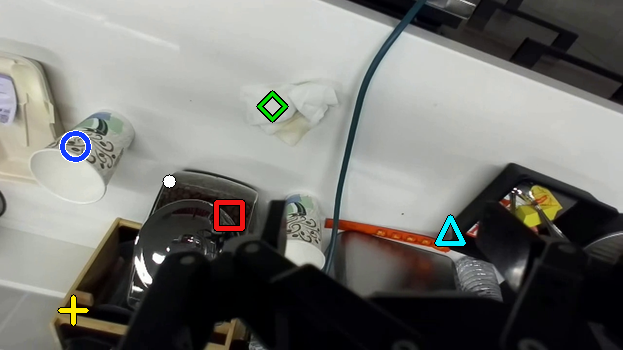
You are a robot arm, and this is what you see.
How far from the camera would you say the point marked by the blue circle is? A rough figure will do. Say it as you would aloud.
forty-three centimetres
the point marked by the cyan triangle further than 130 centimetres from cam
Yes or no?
no
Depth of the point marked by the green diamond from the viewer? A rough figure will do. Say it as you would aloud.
forty-eight centimetres
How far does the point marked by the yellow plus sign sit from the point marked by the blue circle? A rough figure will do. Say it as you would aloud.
twenty-eight centimetres
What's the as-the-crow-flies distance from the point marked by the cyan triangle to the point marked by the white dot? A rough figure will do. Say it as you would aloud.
forty-six centimetres
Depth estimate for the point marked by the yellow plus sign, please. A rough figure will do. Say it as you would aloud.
fifty-four centimetres
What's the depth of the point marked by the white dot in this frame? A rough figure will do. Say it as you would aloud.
forty-nine centimetres
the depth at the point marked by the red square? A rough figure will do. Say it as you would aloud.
forty-eight centimetres
